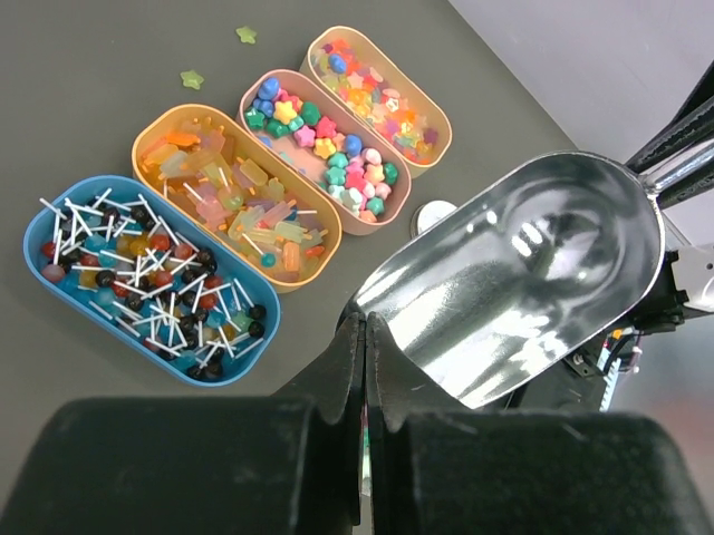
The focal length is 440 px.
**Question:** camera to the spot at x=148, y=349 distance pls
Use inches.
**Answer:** 13.3

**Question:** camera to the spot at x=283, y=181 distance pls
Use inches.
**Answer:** 16.8

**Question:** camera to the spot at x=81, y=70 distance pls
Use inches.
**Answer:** 15.4

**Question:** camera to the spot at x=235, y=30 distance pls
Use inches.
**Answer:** 18.8

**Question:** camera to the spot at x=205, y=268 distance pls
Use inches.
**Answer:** 14.5

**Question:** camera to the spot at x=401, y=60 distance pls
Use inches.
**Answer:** 23.1

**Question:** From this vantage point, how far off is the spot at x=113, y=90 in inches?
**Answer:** 15.7

